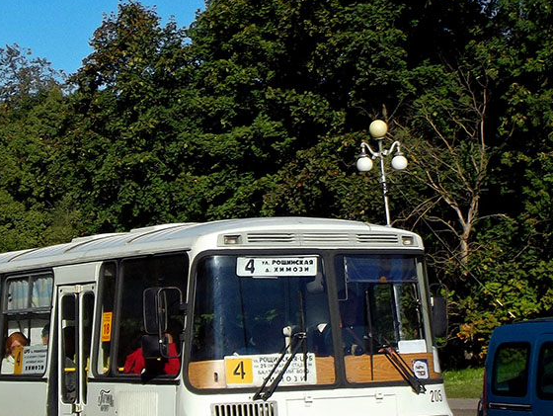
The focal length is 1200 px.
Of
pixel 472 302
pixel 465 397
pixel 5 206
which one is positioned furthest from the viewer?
pixel 5 206

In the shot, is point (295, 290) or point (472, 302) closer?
point (295, 290)

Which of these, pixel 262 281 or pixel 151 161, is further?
pixel 151 161

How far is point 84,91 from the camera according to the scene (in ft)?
165

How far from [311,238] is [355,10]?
28.3 metres

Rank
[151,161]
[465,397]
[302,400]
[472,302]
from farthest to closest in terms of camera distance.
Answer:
[151,161] > [472,302] > [465,397] > [302,400]

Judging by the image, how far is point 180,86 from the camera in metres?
49.4

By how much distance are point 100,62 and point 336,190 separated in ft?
54.1

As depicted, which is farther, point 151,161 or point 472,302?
point 151,161

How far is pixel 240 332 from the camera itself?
9221mm

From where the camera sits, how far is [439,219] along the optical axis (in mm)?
35986

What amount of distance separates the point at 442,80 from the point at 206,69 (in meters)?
10.8

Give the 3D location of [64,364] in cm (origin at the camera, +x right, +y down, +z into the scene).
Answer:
(-196, 144, 1096)

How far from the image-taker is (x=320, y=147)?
38413 mm

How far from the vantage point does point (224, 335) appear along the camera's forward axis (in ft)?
30.1

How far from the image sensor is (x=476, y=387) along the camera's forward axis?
29.0m

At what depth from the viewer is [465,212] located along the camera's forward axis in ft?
123

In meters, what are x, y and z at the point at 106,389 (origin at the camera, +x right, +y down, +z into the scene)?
(-1.47, 1.56, 10.24)

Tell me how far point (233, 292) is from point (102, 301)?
176 centimetres

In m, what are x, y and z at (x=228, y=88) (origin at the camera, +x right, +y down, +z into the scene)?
(-1.74, -4.33, 43.55)

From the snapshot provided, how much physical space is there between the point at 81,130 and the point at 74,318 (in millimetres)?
40088

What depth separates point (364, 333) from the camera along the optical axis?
9.74 m

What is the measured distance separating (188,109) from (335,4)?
11.4 m
